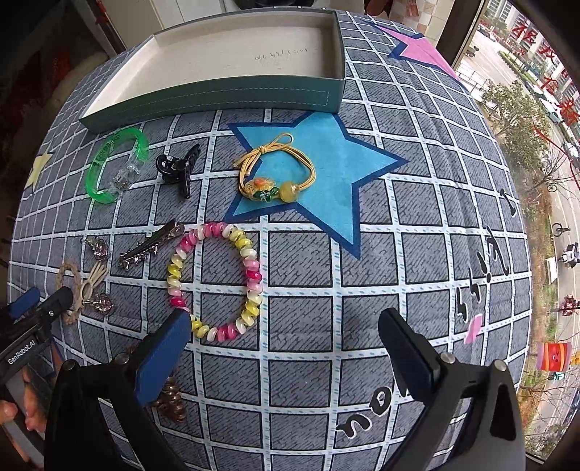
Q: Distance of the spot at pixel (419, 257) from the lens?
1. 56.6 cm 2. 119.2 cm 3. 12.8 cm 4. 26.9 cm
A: 3
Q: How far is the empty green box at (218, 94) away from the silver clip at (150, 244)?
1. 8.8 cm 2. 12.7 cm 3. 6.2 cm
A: 2
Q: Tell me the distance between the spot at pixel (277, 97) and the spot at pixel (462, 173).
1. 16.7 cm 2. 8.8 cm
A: 1
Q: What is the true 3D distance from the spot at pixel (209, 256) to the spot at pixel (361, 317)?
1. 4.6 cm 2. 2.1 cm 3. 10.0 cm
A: 3
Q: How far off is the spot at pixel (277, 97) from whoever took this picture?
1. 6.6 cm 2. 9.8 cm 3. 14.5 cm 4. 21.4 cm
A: 3
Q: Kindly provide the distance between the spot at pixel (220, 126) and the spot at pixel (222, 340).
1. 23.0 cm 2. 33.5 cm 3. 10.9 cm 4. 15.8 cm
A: 4
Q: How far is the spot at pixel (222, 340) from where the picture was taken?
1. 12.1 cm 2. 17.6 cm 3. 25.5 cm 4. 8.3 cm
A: 1
